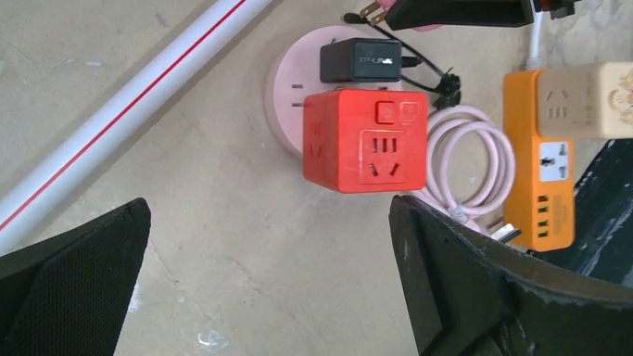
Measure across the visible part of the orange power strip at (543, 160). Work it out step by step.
Real span ≈ 5.2 cm
Opposite edges: (517, 160), (573, 160)
Span in pixels = 573 - 517 = 56 px
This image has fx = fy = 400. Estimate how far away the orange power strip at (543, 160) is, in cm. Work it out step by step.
Distance from the camera = focal length × real span / span in pixels = 400 × 5.2 / 56 = 37.1 cm
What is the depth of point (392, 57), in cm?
24.2
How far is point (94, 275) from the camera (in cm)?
10.5
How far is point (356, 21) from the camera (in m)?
0.31
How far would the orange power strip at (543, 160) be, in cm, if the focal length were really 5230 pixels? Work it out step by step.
Distance from the camera = focal length × real span / span in pixels = 5230 × 5.2 / 56 = 485.6 cm
